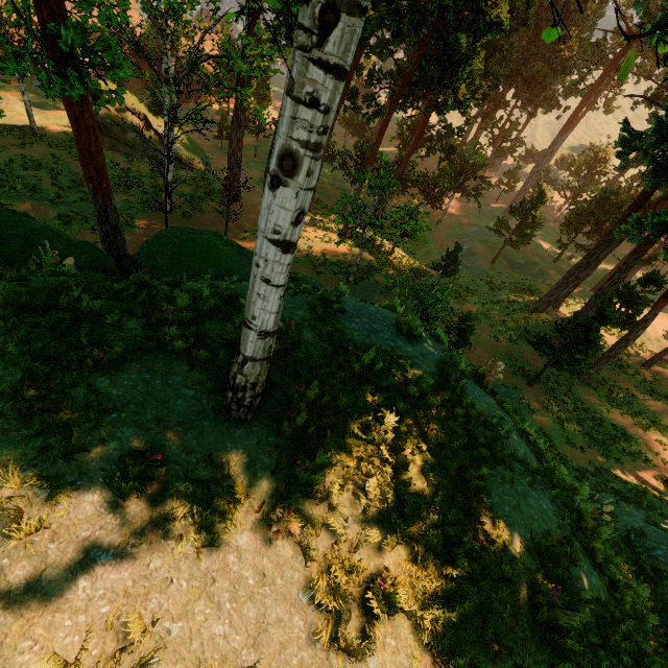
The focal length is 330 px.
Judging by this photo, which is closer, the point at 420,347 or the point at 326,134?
the point at 326,134

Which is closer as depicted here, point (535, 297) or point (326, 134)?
point (326, 134)

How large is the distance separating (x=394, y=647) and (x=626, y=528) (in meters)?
13.8

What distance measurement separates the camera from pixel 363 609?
370 cm

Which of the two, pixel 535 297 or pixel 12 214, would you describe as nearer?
pixel 12 214

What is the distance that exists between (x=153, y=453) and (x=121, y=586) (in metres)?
1.29

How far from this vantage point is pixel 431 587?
4094mm

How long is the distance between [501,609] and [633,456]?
19128 millimetres

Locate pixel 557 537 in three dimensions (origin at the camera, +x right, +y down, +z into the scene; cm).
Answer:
(400, 362, 596)

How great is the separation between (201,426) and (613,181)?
64.3 meters

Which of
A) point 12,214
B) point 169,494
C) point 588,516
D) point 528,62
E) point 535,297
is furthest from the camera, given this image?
point 528,62

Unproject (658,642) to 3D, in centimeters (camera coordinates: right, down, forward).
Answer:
(875, 833, 902)

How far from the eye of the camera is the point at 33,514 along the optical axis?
3.19 meters

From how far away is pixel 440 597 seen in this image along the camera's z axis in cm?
415

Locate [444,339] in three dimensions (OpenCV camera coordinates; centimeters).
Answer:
(282, 15, 854)

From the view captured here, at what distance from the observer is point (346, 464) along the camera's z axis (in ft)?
15.5

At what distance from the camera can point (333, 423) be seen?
509cm

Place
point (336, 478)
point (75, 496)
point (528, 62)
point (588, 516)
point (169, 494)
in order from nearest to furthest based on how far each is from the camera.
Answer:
point (75, 496) → point (169, 494) → point (336, 478) → point (588, 516) → point (528, 62)

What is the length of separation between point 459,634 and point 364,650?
4.36ft

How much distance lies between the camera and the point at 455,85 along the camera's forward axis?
21094 mm

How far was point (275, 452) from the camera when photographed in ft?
14.7

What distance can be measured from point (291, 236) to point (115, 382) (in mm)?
3190

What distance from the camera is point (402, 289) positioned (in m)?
17.0
